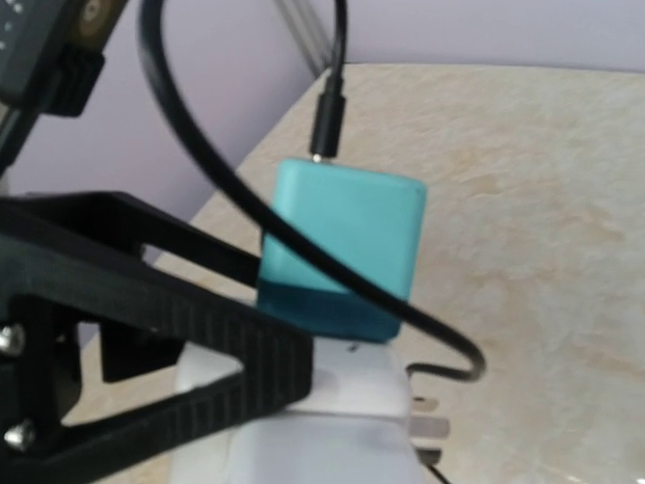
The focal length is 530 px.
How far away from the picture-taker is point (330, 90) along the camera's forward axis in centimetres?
13.6

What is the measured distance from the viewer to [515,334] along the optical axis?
372mm

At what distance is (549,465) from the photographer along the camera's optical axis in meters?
0.302

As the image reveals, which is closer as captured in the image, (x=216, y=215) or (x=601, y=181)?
(x=601, y=181)

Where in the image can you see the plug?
(341, 248)

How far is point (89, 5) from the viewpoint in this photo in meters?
0.125

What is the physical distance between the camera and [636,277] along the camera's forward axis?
356mm

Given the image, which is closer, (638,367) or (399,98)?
(638,367)

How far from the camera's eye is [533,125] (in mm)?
504

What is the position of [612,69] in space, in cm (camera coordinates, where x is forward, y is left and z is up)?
(51.1, -31.1, 18.5)

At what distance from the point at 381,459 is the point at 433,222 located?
1.284 ft

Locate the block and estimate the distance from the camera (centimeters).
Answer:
(349, 226), 13.3 centimeters

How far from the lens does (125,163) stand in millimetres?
610

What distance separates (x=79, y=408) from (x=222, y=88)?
436mm

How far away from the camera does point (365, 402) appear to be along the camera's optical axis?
117 mm

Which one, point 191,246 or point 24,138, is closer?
point 24,138

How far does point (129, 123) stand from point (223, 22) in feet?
0.624

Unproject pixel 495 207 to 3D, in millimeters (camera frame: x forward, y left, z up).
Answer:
(457, -154, 31)

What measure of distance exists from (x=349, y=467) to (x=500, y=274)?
1.123 ft
